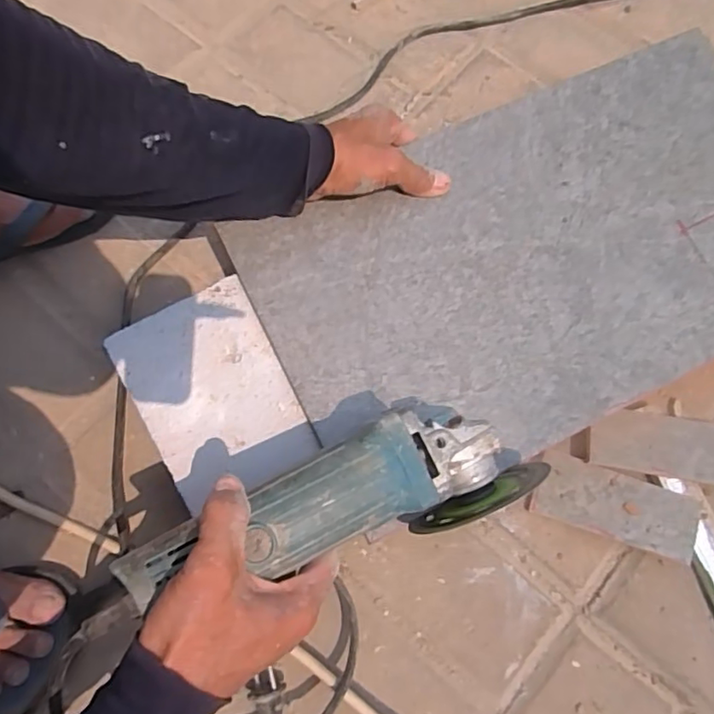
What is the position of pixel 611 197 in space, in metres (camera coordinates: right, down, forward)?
(0.219, -0.136, 0.506)

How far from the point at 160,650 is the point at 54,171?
256 mm

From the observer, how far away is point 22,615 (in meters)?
0.411

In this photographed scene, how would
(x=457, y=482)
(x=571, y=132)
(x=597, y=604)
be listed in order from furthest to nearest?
(x=571, y=132), (x=597, y=604), (x=457, y=482)

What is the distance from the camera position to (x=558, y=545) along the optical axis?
1.595 feet

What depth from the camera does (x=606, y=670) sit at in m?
0.455

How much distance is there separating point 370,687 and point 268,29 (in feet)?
2.205

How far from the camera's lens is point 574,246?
0.485 m

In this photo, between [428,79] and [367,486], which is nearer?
[367,486]

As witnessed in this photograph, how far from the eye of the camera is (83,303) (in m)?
0.535

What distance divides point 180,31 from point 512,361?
522 mm

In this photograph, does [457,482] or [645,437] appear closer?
[457,482]

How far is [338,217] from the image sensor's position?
0.482m

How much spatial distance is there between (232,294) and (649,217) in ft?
1.186

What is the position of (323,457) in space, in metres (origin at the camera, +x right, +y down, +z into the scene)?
(-0.021, 0.063, 0.345)

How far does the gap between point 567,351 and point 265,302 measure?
0.242 metres

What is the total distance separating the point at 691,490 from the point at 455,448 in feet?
0.908

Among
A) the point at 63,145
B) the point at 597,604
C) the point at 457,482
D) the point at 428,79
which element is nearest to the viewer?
the point at 63,145

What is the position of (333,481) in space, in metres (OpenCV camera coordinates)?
(-0.014, 0.075, 0.333)

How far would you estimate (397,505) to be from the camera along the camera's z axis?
34.2 cm

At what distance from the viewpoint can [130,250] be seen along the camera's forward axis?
1.832 ft

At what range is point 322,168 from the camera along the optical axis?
0.440 m

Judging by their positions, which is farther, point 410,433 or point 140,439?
point 140,439
